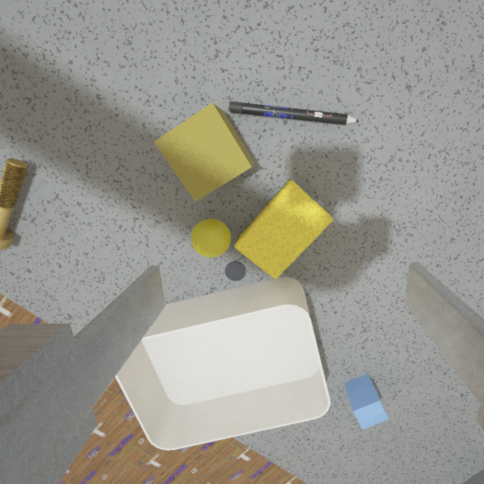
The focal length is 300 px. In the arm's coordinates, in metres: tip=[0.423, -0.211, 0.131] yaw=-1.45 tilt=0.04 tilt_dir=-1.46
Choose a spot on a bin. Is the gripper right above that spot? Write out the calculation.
Bin: at (227, 367)
Spot straight below the gripper: (276, 205)
Gap right in the picture ≈ -0.066 m
Gap up in the picture ≈ -0.210 m
Picture right, in the arm's axes = (cos(yaw), sin(yaw)) = (cos(-1.45), sin(-1.45)) = (0.121, -0.993)
Picture up, in the arm's axes = (-sin(yaw), cos(yaw)) = (0.993, 0.121)
Move = gap right × picture right + gap up × picture up = -0.066 × (0.121, -0.993) + (-0.210) × (0.993, 0.121) = (-0.217, 0.040) m
Target = tip + move = (0.423, -0.211) + (-0.217, 0.040) = (0.206, -0.171) m
Length of the move = √((-0.217)² + 0.040²) = 0.221 m
Lined up (within 0.02 m)? 0.221 ≥ 0.02, so no
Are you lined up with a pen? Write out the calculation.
Pen: at (290, 113)
Spot straight below the gripper: (276, 205)
Gap right in the picture ≈ 0.016 m
Gap up in the picture ≈ 0.084 m
Picture right, in the arm's axes = (cos(yaw), sin(yaw)) = (cos(-1.45), sin(-1.45)) = (0.121, -0.993)
Picture up, in the arm's axes = (-sin(yaw), cos(yaw)) = (0.993, 0.121)
Move = gap right × picture right + gap up × picture up = 0.016 × (0.121, -0.993) + 0.084 × (0.993, 0.121) = (0.085, -0.006) m
Target = tip + move = (0.423, -0.211) + (0.085, -0.006) = (0.508, -0.217) m
Length of the move = √(0.085² + (-0.006)²) = 0.085 m
Lined up (within 0.02 m)? 0.085 ≥ 0.02, so no
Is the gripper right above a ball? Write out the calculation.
Ball: at (211, 237)
Spot straight below the gripper: (276, 205)
Gap right in the picture ≈ -0.063 m
Gap up in the picture ≈ -0.028 m
Picture right, in the arm's axes = (cos(yaw), sin(yaw)) = (cos(-1.45), sin(-1.45)) = (0.121, -0.993)
Picture up, in the arm's axes = (-sin(yaw), cos(yaw)) = (0.993, 0.121)
Move = gap right × picture right + gap up × picture up = -0.063 × (0.121, -0.993) + (-0.028) × (0.993, 0.121) = (-0.035, 0.059) m
Target = tip + move = (0.423, -0.211) + (-0.035, 0.059) = (0.388, -0.152) m
Length of the move = √((-0.035)² + 0.059²) = 0.069 m
Lined up (within 0.02 m)? 0.069 ≥ 0.02, so no
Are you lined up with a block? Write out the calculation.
Block: at (204, 151)
Spot straight below the gripper: (276, 205)
Gap right in the picture ≈ -0.057 m
Gap up in the picture ≈ 0.051 m
Picture right, in the arm's axes = (cos(yaw), sin(yaw)) = (cos(-1.45), sin(-1.45)) = (0.121, -0.993)
Picture up, in the arm's axes = (-sin(yaw), cos(yaw)) = (0.993, 0.121)
Move = gap right × picture right + gap up × picture up = -0.057 × (0.121, -0.993) + 0.051 × (0.993, 0.121) = (0.044, 0.063) m
Target = tip + move = (0.423, -0.211) + (0.044, 0.063) = (0.467, -0.148) m
Length of the move = √(0.044² + 0.063²) = 0.077 m
Lined up (within 0.02 m)? 0.077 ≥ 0.02, so no
